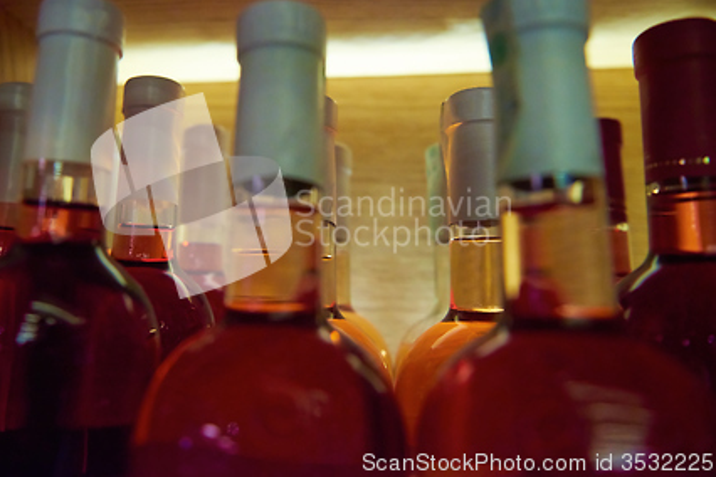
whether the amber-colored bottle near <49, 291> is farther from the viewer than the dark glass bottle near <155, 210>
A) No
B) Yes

A

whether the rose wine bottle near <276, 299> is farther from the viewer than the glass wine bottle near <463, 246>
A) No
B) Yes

A

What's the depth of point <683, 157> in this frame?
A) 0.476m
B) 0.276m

B

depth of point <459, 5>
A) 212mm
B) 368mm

B

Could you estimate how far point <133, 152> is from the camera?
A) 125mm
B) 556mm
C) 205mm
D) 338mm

D

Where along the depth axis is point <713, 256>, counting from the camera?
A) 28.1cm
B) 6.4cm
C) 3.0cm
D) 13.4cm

A

